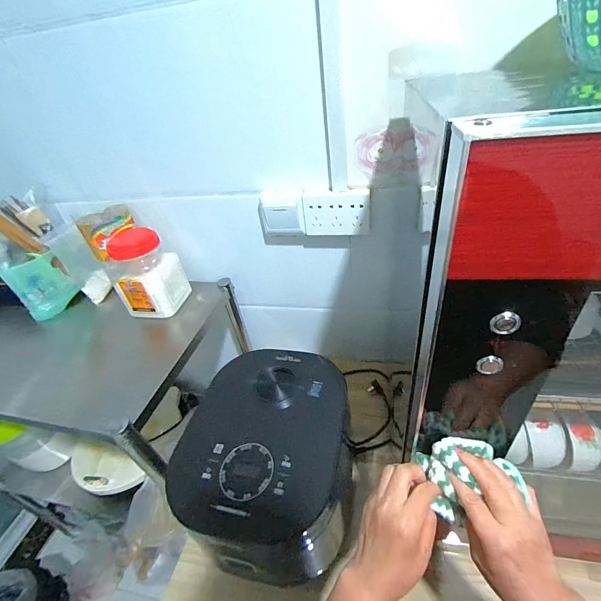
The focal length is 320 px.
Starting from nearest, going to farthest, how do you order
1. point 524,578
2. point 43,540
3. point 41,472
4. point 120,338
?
1. point 524,578
2. point 120,338
3. point 41,472
4. point 43,540

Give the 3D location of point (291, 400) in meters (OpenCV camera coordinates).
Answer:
(-0.015, 0.175, 0.574)

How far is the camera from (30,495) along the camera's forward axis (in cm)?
108.0

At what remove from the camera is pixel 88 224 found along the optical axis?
2.225ft

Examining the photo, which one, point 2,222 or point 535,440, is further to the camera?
point 2,222

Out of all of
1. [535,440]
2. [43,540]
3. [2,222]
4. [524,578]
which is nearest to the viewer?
[524,578]

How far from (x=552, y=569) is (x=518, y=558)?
0.131 ft

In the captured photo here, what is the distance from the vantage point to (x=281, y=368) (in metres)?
0.584

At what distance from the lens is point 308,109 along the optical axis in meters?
0.702

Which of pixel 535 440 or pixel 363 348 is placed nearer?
pixel 535 440

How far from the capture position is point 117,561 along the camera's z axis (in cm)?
111.8

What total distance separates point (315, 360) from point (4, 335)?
0.866m

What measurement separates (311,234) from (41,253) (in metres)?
0.603

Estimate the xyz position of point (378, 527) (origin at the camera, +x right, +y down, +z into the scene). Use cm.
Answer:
(7.8, 22.4, 32.2)

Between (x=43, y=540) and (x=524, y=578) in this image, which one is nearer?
(x=524, y=578)

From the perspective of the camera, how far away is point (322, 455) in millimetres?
573

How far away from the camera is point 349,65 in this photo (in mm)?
481

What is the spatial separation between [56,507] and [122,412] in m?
0.620

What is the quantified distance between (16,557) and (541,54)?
83.44 inches

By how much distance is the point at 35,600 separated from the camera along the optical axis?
0.935 m

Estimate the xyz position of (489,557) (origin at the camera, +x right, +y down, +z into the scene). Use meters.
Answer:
(0.174, 0.235, 0.296)

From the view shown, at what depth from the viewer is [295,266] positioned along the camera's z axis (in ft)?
2.626

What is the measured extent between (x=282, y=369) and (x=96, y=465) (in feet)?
2.226
